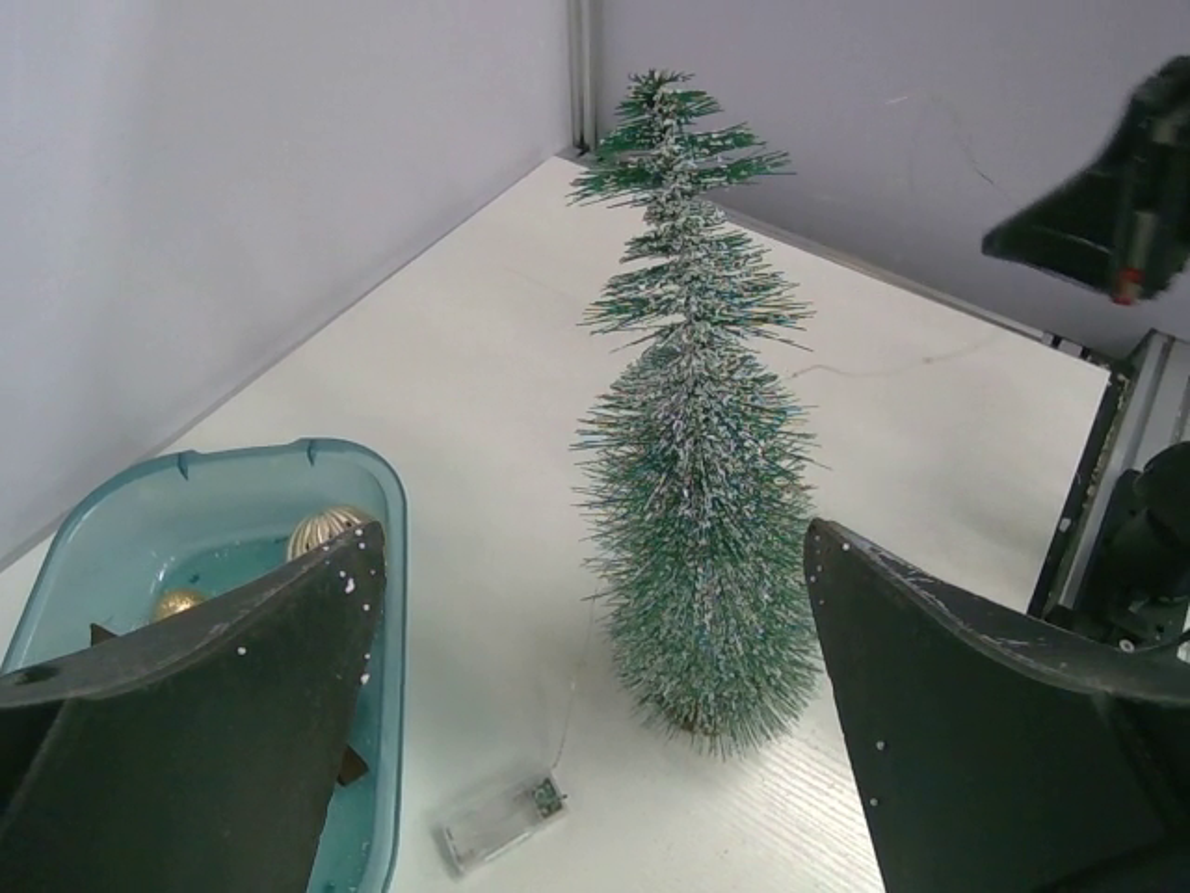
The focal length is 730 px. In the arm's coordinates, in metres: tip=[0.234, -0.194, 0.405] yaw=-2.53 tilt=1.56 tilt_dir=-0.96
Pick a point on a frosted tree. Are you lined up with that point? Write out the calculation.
Frosted tree: pixel (696, 501)
Going straight down, the gripper lands at: (610, 876)
Gap right in the picture: about 0.039 m
Gap up in the picture: about 0.097 m
Picture right, in the arm's axes = (cos(yaw), sin(yaw)) = (cos(-2.53), sin(-2.53)) = (-0.819, -0.574)
Picture up, in the arm's axes = (-sin(yaw), cos(yaw)) = (0.574, -0.819)
Move = gap right * picture right + gap up * picture up = 0.039 * (-0.819, -0.574) + 0.097 * (0.574, -0.819) = (0.024, -0.102) m
Goal = tip + move = (0.234, -0.194) + (0.024, -0.102) = (0.258, -0.296) m
Distance to move = sqrt(0.024^2 + (-0.102)^2) = 0.105 m
Lined up (within 0.02 m)? 0.105 >= 0.02, so no
